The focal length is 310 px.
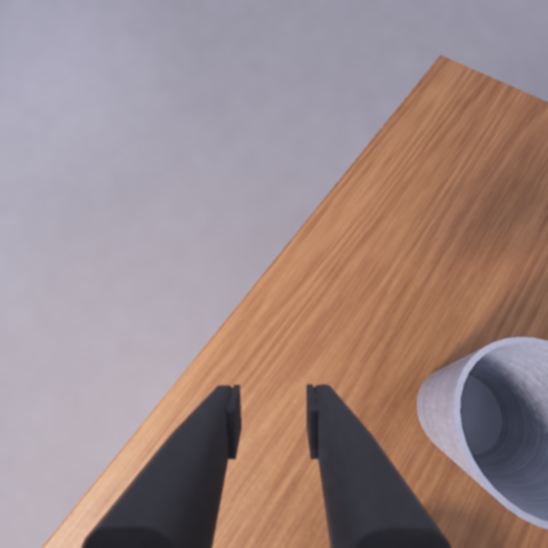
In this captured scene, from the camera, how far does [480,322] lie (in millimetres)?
243

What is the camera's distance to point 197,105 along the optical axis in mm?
1139

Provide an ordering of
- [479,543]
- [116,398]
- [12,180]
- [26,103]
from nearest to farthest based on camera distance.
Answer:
[479,543], [116,398], [12,180], [26,103]

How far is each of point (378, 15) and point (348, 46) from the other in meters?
0.226

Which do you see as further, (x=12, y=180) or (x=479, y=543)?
(x=12, y=180)

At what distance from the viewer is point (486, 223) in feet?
0.888

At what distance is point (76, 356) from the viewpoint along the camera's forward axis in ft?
2.779

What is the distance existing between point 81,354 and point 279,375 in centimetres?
82.9

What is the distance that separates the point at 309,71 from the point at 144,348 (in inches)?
45.26

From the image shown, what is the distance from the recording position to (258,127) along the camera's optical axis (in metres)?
1.095

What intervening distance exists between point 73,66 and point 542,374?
167.7 cm

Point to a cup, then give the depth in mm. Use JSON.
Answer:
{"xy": [495, 421], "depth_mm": 216}

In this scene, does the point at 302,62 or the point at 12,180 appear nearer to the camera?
the point at 12,180

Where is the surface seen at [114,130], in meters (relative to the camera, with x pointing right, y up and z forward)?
(-0.576, 0.519, 1.110)

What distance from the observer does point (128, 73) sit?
1.204 m

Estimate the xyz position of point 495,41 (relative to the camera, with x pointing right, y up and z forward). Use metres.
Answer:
(0.869, 0.911, 1.202)

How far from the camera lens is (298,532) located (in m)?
0.201

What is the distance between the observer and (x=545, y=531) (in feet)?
0.647
